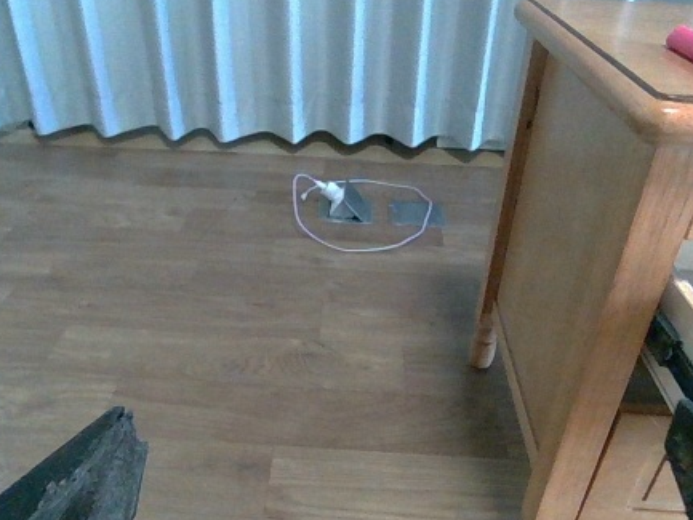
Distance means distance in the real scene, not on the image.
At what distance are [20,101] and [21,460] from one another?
4.185 feet

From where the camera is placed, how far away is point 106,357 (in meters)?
0.97

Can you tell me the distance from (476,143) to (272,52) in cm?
57.6

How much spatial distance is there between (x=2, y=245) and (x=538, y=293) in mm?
1072

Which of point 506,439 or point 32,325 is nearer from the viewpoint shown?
point 506,439

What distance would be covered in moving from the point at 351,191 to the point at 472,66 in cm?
44.7

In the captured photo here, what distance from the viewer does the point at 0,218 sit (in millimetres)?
1370

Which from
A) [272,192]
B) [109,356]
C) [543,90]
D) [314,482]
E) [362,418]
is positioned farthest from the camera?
[272,192]

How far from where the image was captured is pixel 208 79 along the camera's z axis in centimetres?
166.7

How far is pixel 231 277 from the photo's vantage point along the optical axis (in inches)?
46.72

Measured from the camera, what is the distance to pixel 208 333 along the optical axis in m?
1.03

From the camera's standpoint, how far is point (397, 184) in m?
1.61

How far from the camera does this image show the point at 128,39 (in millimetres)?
1641

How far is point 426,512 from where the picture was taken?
73.4 centimetres

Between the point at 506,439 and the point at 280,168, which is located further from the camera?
the point at 280,168

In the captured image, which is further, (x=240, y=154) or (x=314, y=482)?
(x=240, y=154)

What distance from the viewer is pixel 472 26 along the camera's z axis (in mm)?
1590

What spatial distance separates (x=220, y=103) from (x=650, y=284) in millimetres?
1398

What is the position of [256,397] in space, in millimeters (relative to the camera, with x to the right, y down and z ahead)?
(-128, 197, 902)

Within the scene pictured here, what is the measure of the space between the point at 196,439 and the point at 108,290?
1.377 feet

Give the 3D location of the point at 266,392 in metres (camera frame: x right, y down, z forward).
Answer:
(-0.116, 0.192, 0.913)

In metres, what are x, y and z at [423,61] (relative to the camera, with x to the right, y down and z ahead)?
(0.189, -0.487, 1.614)

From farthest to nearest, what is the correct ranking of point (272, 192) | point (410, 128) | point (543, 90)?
point (410, 128)
point (272, 192)
point (543, 90)
